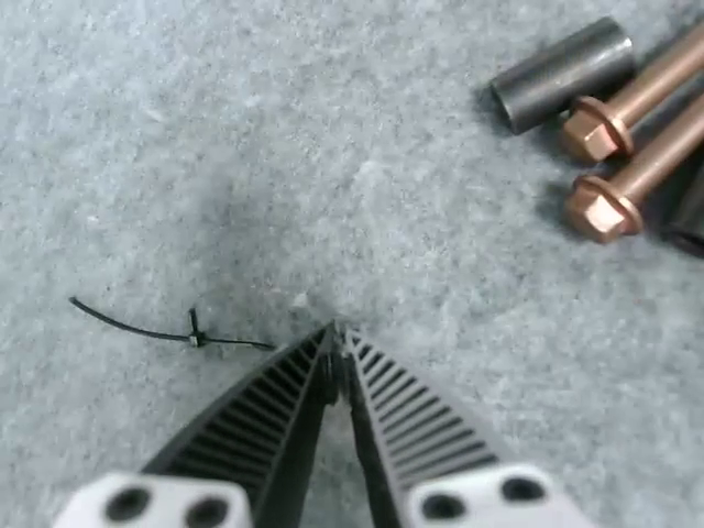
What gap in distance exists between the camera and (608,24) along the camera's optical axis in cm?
13.5

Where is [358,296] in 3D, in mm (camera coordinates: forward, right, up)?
(153, 2, -10)

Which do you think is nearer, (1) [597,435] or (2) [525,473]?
(2) [525,473]

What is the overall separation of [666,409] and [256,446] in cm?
9.5

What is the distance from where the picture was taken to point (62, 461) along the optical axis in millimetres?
186

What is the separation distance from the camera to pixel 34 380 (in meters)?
0.198

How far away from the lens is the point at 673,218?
12.3 cm

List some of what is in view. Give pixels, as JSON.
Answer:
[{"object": "thin black cable tie", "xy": [196, 339]}]

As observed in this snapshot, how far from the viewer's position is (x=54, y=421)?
19.1cm

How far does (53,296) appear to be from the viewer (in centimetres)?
20.3

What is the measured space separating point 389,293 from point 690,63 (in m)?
0.099

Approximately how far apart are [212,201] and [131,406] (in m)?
0.079

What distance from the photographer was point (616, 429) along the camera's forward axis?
0.120 meters

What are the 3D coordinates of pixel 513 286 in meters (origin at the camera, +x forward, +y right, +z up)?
(0.136, 0.044, -0.006)

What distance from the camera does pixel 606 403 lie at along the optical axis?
0.122 m

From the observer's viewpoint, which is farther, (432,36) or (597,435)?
(432,36)

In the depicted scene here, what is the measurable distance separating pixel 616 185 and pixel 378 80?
0.080 meters

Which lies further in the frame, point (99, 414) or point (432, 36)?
point (99, 414)
